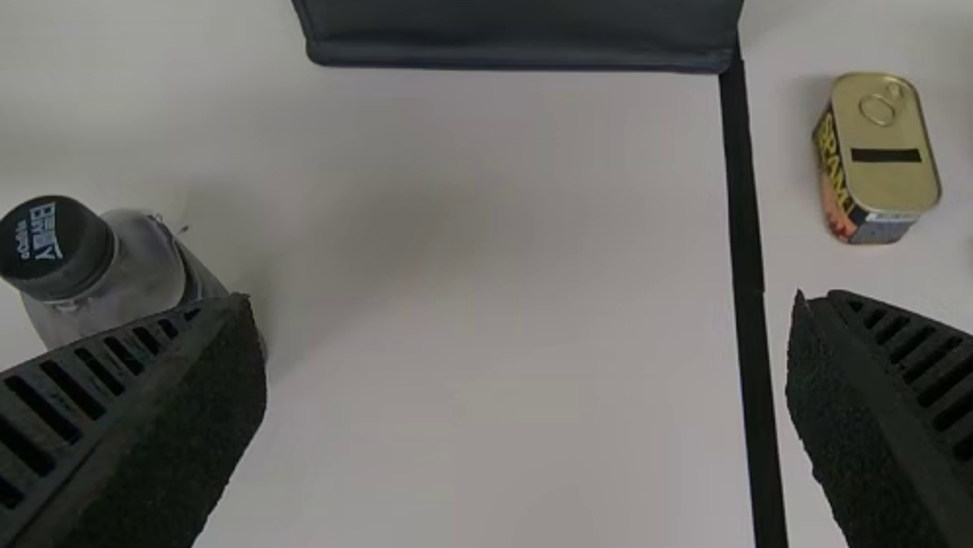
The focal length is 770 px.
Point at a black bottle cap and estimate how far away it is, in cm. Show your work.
Pixel: (51, 247)
Edges: (9, 216), (95, 280)
Apparent size = √((95 - 9)² + (280 - 216)²) = 107 px
Real size ≈ 4.1 cm
Depth = focal length × real size / apparent size = 770 × 4.1 / 107 = 29.5 cm
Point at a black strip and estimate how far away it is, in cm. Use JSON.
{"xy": [739, 149], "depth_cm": 51.6}
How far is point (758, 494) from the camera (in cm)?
42.2
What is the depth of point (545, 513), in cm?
41.6
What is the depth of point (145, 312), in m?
0.328
